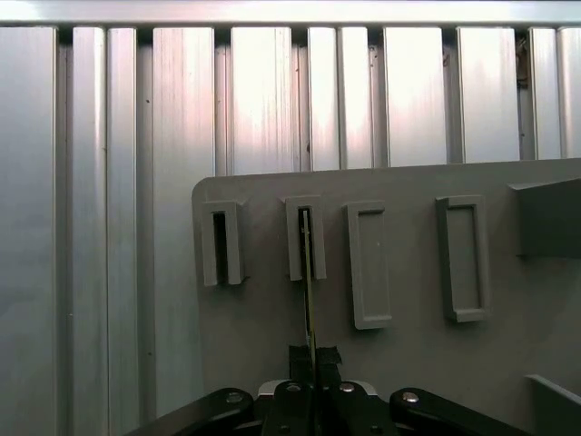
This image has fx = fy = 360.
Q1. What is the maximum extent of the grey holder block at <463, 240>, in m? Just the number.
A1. 0.058

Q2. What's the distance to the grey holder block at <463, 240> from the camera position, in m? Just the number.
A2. 0.171

